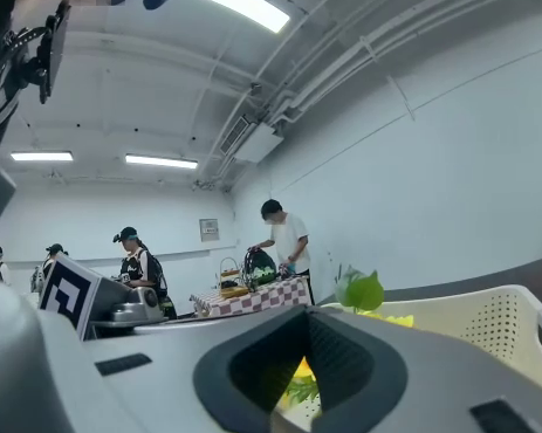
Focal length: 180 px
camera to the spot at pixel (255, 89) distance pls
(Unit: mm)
1710 mm or so.

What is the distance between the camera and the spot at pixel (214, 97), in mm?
2399 mm or so.

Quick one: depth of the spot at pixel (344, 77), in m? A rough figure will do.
Maybe 1.51 m.

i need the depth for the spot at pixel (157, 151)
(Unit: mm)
3211 mm or so.

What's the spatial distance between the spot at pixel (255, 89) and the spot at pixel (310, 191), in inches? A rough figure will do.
Just about 58 in.

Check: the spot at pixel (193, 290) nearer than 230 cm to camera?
No

